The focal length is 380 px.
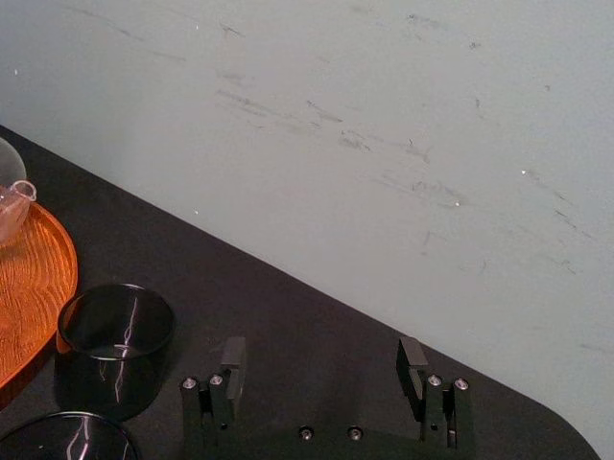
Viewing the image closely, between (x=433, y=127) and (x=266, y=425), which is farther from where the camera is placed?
(x=433, y=127)

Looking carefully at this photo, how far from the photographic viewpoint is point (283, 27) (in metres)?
0.36

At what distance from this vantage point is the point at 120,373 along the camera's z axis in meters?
0.21

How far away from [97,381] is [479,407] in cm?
34.1

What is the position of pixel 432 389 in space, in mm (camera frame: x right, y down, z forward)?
(49, 61, 149)

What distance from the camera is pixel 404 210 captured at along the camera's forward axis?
38.7 centimetres

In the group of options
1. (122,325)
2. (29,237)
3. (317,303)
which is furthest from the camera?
(317,303)

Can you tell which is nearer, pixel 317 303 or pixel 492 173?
pixel 492 173

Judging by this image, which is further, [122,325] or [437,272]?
[437,272]

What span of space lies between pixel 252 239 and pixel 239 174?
0.253 feet

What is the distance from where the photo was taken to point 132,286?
0.26 metres

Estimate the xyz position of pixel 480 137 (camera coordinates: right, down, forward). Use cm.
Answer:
(15.6, -9.0, 34.3)

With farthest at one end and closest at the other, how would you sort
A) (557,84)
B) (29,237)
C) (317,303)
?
(317,303) > (29,237) > (557,84)

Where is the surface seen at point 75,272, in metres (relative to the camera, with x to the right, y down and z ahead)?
(-0.194, 0.031, 0.312)

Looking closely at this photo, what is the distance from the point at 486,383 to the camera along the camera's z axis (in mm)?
408

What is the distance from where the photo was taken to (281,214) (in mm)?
428

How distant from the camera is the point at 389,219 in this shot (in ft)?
1.29

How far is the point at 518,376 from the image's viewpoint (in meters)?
0.41

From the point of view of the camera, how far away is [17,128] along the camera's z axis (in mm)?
505

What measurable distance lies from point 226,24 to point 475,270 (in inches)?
13.95

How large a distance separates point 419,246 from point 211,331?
223mm

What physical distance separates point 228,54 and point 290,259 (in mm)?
230

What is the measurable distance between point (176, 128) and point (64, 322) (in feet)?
0.89
